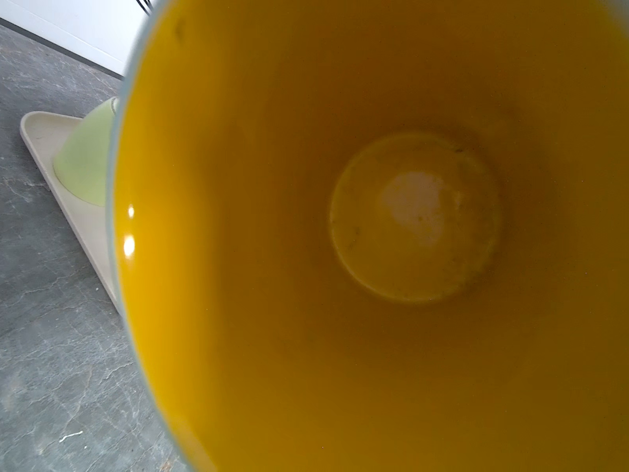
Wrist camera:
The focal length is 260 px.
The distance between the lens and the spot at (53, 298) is 22.5 cm.
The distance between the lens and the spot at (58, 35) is 37.0 cm.
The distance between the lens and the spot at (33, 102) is 29.0 cm.
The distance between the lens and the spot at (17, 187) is 23.9 cm.
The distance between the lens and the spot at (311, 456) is 6.1 cm.
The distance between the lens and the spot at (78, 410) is 20.7 cm.
